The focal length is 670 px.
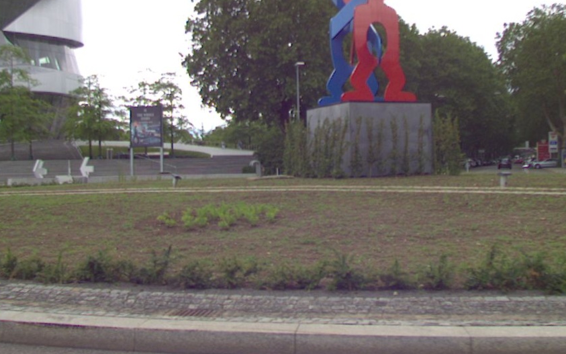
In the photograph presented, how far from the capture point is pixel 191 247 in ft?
28.6

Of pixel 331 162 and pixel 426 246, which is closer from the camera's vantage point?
pixel 426 246

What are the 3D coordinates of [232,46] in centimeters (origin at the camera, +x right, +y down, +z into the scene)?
(-519, -1300, 6826)

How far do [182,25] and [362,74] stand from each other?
151 ft

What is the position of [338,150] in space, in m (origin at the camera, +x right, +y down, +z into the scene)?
(1.65, -0.80, 20.21)

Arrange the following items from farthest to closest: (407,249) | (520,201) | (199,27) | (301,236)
(199,27) → (520,201) → (301,236) → (407,249)

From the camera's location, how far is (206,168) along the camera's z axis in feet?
252

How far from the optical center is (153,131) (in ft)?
194

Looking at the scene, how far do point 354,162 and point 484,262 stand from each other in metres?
13.3

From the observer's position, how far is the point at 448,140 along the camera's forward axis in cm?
2172

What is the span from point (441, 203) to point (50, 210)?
7.65 m

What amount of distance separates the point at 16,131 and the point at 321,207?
66.9m

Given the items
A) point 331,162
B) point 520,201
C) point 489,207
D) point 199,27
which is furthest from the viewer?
point 199,27

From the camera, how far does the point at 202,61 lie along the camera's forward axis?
203ft

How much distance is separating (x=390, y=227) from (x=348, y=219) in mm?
1085

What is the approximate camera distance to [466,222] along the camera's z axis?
390 inches

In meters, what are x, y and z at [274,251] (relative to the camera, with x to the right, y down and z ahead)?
(-0.11, 0.89, 8.27)

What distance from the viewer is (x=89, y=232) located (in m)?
10.2

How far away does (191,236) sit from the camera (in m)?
9.50

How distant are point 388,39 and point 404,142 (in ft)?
11.4

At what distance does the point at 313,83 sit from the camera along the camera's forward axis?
56.7 meters

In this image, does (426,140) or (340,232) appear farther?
(426,140)

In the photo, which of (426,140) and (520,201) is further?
(426,140)
